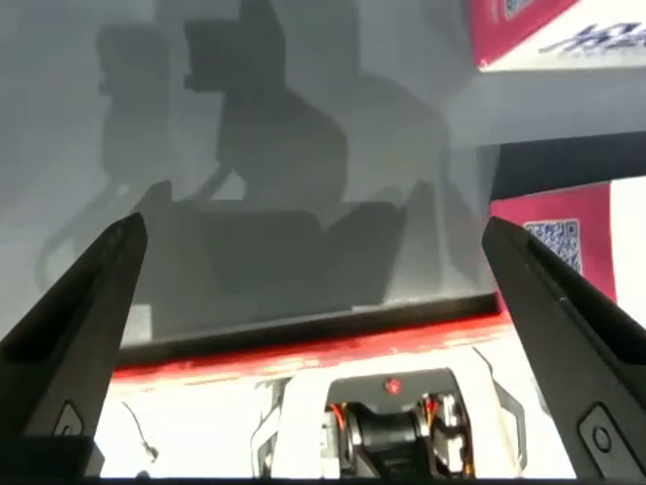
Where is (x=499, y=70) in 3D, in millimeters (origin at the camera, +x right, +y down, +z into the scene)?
(67, -65, 173)

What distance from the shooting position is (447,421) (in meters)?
0.923

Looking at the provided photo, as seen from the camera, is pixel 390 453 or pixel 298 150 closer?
pixel 298 150

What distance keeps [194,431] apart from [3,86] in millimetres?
896

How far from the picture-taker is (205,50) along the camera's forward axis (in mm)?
156

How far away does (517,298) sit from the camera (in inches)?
4.51

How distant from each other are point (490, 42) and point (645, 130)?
0.072 m

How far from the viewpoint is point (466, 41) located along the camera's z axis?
0.565 ft

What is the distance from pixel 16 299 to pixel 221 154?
86 millimetres

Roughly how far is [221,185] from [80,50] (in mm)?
68

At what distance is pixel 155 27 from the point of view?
15.3 cm

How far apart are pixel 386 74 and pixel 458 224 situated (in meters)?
0.062

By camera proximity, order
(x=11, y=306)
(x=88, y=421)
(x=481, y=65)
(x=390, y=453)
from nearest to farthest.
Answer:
(x=88, y=421) → (x=11, y=306) → (x=481, y=65) → (x=390, y=453)

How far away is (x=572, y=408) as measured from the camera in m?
0.091

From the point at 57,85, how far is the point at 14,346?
109mm

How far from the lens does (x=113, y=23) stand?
150 mm

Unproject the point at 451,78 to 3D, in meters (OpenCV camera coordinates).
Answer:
(0.048, -0.061, 0.171)

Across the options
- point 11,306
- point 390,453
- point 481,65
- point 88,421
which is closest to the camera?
point 88,421

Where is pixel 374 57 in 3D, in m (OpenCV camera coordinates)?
(0.019, -0.069, 0.166)

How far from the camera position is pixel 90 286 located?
0.092 metres

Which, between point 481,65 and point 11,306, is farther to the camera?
point 481,65

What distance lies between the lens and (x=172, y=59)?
0.153 m
